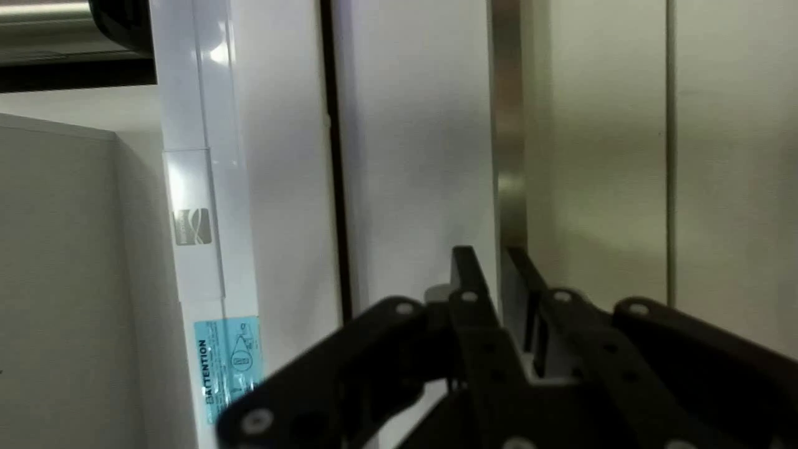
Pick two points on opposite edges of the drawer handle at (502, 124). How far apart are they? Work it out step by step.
Physical size ≈ 1.3 cm
Opposite edges: (491, 125), (523, 124)
Size in pixels = sqrt((523 - 491)^2 + (125 - 124)^2) = 32 px
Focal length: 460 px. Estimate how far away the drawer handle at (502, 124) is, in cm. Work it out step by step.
Depth = focal length * physical size / size in pixels = 460 * 1.3 / 32 = 18.7 cm
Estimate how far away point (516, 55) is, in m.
0.196
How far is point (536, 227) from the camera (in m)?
0.213
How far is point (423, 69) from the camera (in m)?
0.206
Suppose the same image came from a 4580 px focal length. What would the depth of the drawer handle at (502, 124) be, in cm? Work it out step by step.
Depth = focal length * physical size / size in pixels = 4580 * 1.3 / 32 = 186.1 cm
